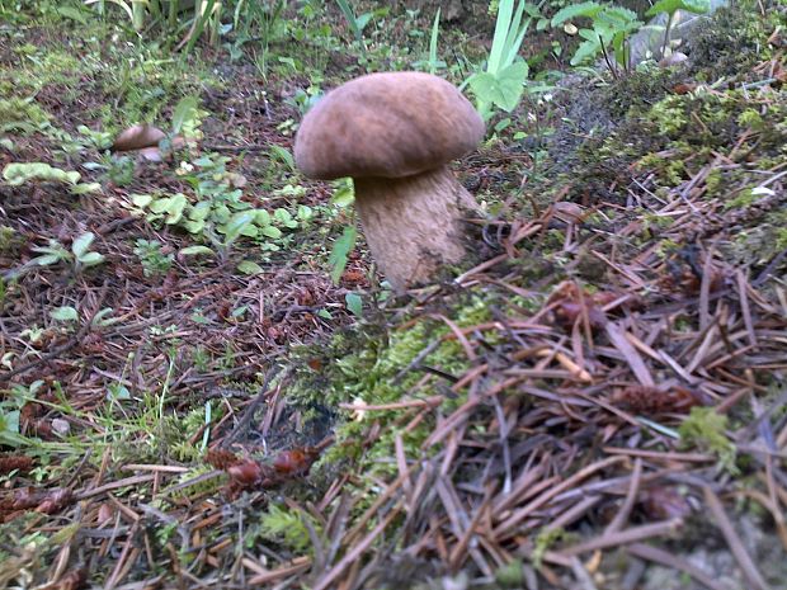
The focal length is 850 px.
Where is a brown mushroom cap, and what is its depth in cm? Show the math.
Position in the image: (386, 128)
Opposite edges: (295, 146), (477, 113)
Size in pixels = √((477 - 295)² + (146 - 113)²) = 185 px
Real size ≈ 7.3 cm
Distance from the camera = focal length × real size / size in pixels = 850 × 7.3 / 185 = 33.5 cm
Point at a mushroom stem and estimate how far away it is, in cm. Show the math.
Position in the image: (413, 223)
Opposite edges: (397, 291), (427, 171)
Size in pixels = √((427 - 397)² + (291 - 171)²) = 124 px
Real size ≈ 5.4 cm
Distance from the camera = focal length × real size / size in pixels = 850 × 5.4 / 124 = 37.0 cm
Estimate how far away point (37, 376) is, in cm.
39.9
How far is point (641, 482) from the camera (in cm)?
24.0
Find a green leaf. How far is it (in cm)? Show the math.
Position in the image: (502, 86)
Opposite edges: (475, 94), (526, 79)
Size in pixels = √((526 - 475)² + (94 - 79)²) = 53 px
Real size ≈ 2.7 cm
Distance from the camera = focal length × real size / size in pixels = 850 × 2.7 / 53 = 43.3 cm
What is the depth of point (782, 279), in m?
0.303
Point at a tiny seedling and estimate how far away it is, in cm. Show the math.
Position in the image: (69, 256)
Opposite edges: (32, 260), (100, 254)
Size in pixels = √((100 - 32)² + (260 - 254)²) = 68 px
Real size ≈ 3.7 cm
Distance from the camera = focal length × real size / size in pixels = 850 × 3.7 / 68 = 46.2 cm
